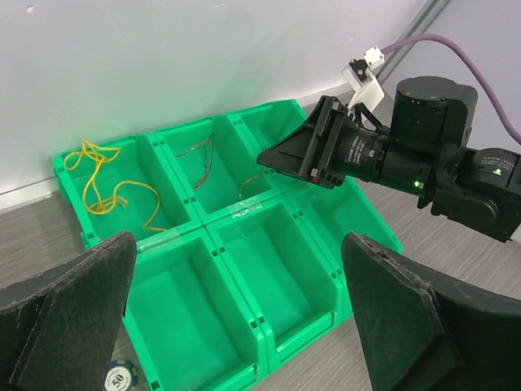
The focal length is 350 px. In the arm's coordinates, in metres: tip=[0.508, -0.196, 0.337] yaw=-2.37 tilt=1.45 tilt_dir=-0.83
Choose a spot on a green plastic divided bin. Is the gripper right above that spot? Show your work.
Green plastic divided bin: pixel (196, 336)
Spot straight below the gripper: (168, 356)
Error right in the image ≈ 0.030 m
Error up in the image ≈ 0.024 m
Image right, in the arm's axes = (cos(yaw), sin(yaw)) = (cos(-2.37), sin(-2.37)) = (-0.717, -0.697)
Image up, in the arm's axes = (-sin(yaw), cos(yaw)) = (0.697, -0.717)
Move = error right · image right + error up · image up = 0.030 · (-0.717, -0.697) + 0.024 · (0.697, -0.717) = (-0.005, -0.038) m
New position = tip + move = (0.508, -0.196) + (-0.005, -0.038) = (0.503, -0.234) m
Length of the move = √((-0.005)² + (-0.038)²) = 0.038 m
Lined up (within 0.02 m)? 0.038 ≥ 0.02, so no
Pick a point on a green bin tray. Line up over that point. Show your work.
Green bin tray: pixel (139, 164)
Spot straight below the gripper: (168, 356)
Error right in the image ≈ -0.075 m
Error up in the image ≈ 0.253 m
Image right, in the arm's axes = (cos(yaw), sin(yaw)) = (cos(-2.37), sin(-2.37)) = (-0.717, -0.697)
Image up, in the arm's axes = (-sin(yaw), cos(yaw)) = (0.697, -0.717)
Move = error right · image right + error up · image up = -0.075 · (-0.717, -0.697) + 0.253 · (0.697, -0.717) = (0.230, -0.129) m
New position = tip + move = (0.508, -0.196) + (0.230, -0.129) = (0.738, -0.325) m
Length of the move = √(0.230² + (-0.129)²) = 0.264 m
Already lined up (within 0.02 m)? 0.264 ≥ 0.02, so no
